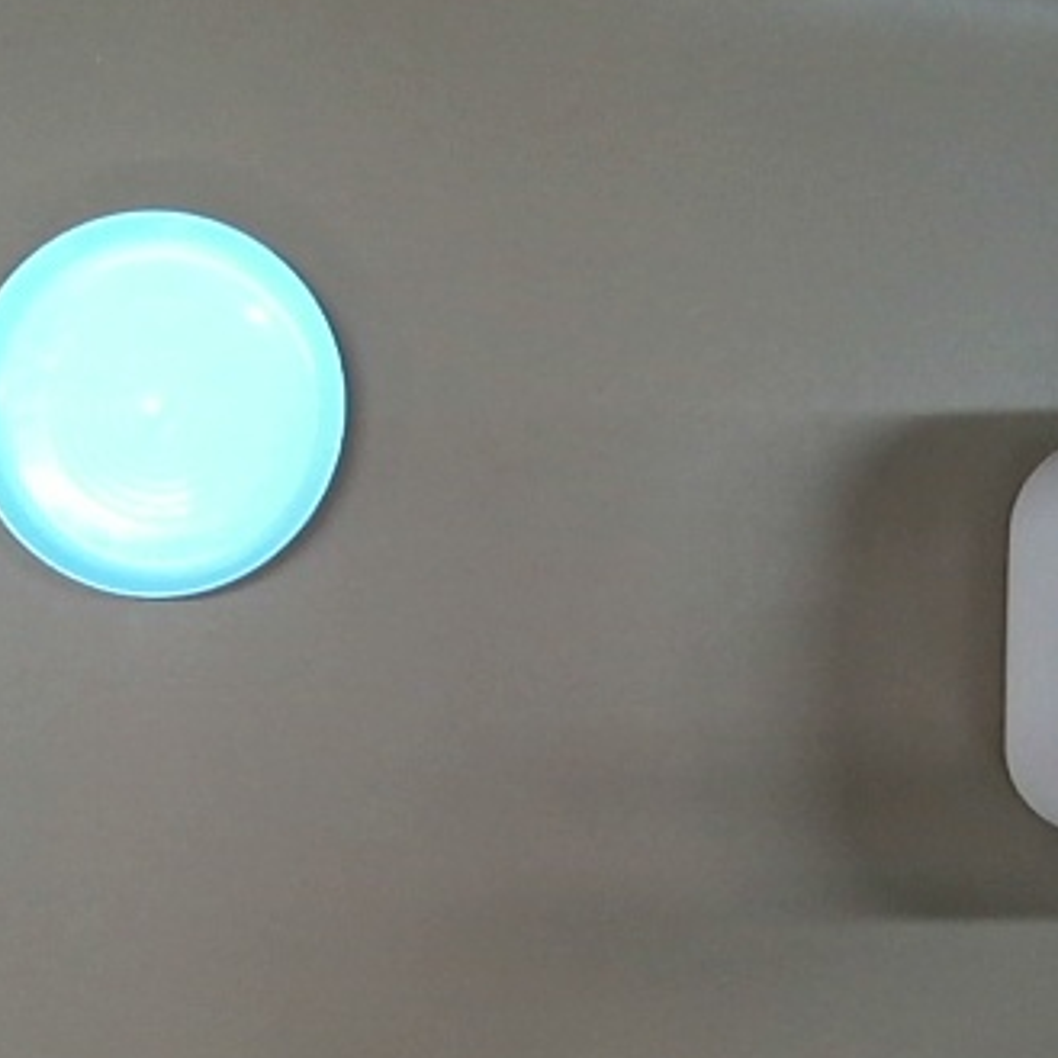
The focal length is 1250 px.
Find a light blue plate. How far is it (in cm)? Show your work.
Position in the image: (152, 390)
Endpoints: (154, 210), (154, 596)
Apparent span = 596 - 210 = 386 px
Real span: about 18.6 cm
Depth = focal length * real span / apparent span = 1250 * 18.6 / 386 = 60.2 cm
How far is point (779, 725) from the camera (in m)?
0.633
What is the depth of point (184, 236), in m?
0.603
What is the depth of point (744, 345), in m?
0.620
